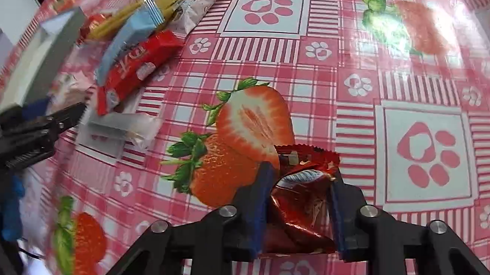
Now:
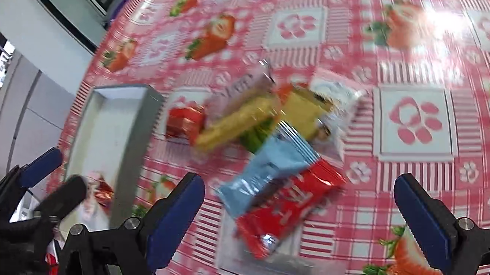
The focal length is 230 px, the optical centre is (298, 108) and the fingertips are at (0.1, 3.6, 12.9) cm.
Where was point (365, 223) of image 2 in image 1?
[193, 87]
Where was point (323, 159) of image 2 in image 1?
[171, 31]
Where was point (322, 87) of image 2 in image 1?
out of view
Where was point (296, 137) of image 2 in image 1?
[153, 7]
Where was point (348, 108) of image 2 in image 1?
out of view
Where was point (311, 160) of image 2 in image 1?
[157, 23]
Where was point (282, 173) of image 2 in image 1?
[135, 36]
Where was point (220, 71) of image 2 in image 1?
out of view
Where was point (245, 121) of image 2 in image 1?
[128, 11]
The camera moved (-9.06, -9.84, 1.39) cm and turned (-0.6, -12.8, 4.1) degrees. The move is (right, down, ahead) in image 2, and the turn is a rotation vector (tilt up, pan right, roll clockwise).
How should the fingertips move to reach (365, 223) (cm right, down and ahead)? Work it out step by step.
Same point in image 1: (193, 87)
Lens distortion: too large to triangulate
Estimated depth ~ 15.1 cm
Right of the camera ~ 5.0 cm
Down from the camera ~ 8.6 cm
Offset = (right, down, depth) - fingertips = (5.0, 8.6, 15.1) - (0.1, 3.6, 12.9) = (4.9, 5.0, 2.2) cm
If I closed now, would that point be between the fingertips? no
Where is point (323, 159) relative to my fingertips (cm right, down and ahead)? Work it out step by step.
Same point in image 1: (171, 31)
Lens distortion: too large to triangulate
Estimated depth ~ 17.5 cm
Right of the camera = (x - centre x) * depth / focal length = (323 - 298) * 17.5 / 230 = 1.9 cm
Down from the camera = (y - centre y) * depth / focal length = (159 - 108) * 17.5 / 230 = 3.9 cm
Offset = (right, down, depth) - fingertips = (1.9, 3.9, 17.5) - (0.1, 3.6, 12.9) = (1.8, 0.3, 4.6) cm
If I closed now, would that point be between the fingertips? no
